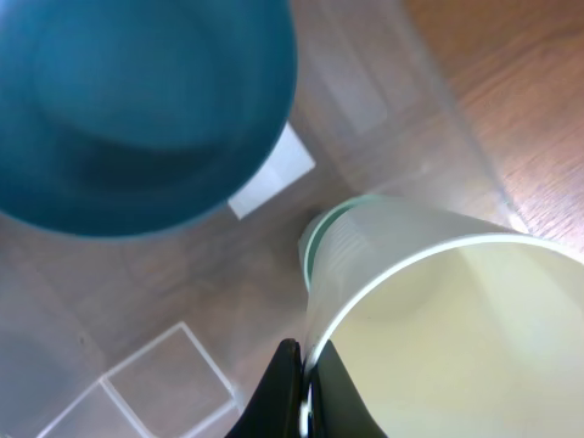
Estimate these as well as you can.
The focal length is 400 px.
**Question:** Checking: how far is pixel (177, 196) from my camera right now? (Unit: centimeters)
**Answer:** roughly 25.3cm

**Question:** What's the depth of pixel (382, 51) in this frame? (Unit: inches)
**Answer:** roughly 12.3in

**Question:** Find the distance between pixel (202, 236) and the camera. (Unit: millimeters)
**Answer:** roughly 295mm

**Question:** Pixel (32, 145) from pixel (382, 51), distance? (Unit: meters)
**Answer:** roughly 0.257m

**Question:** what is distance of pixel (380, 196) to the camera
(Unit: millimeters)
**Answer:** roughly 316mm

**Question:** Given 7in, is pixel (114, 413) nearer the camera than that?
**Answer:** no

